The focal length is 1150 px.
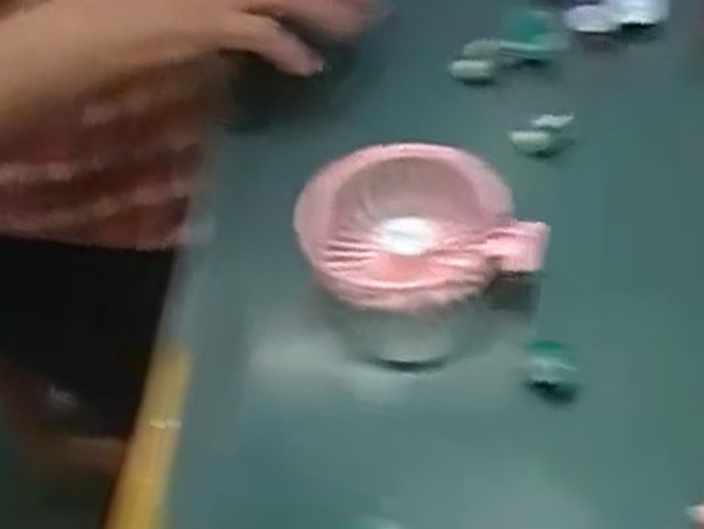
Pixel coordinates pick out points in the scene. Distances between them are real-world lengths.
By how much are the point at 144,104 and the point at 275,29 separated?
0.198 metres

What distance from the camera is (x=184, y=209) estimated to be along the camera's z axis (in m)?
0.862

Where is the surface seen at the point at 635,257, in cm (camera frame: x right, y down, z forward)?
(15.3, -0.4, 61.2)

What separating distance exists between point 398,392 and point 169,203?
30.3 centimetres

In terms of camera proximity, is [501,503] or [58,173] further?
[501,503]

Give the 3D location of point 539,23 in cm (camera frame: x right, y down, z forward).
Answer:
(10.4, -13.4, 63.1)

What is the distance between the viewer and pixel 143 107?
2.591 feet

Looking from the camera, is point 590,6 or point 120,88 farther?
point 120,88

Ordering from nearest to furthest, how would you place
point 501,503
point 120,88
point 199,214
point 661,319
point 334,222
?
point 334,222 → point 661,319 → point 120,88 → point 199,214 → point 501,503

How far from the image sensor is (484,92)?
0.640m

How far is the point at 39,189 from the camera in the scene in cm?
83.8

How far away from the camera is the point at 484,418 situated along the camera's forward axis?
102.5 centimetres

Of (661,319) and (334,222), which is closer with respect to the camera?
(334,222)

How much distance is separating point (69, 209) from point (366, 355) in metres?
0.329

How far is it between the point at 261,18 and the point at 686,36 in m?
0.237

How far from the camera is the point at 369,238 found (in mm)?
548

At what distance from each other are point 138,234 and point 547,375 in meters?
0.452

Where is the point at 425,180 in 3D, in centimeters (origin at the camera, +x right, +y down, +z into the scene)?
(3.6, -4.1, 56.2)

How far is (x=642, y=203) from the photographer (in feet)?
1.985

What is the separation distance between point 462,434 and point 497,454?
3.6 cm

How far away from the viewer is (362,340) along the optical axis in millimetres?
1059

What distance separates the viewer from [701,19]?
2.101 ft

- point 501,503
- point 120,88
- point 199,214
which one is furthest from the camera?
point 501,503
